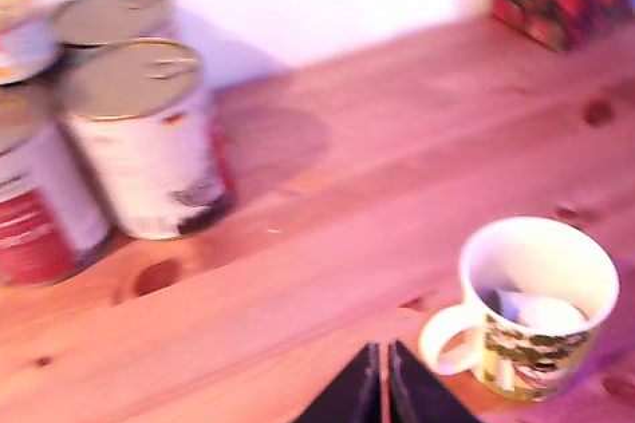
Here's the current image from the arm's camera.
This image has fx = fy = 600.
**Please tell me how long the cup is. (Unit: centimetres) Roughly is fine.**
11

**Not the length, the width: how wide is the cup? (Unit: centimetres) Roughly is fine.**
7

**depth of the cup
(Unit: centimetres) Roughly is fine.**
37

